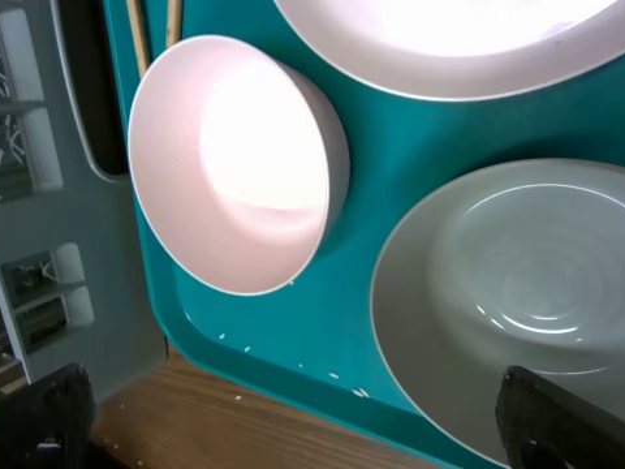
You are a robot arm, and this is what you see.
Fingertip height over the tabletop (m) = 0.124
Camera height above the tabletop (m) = 0.186
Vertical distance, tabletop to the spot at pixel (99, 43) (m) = 0.000
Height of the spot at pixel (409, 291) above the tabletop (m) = 0.024
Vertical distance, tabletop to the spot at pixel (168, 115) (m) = 0.029
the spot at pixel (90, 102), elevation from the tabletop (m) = 0.017
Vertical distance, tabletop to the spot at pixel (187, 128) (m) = 0.016
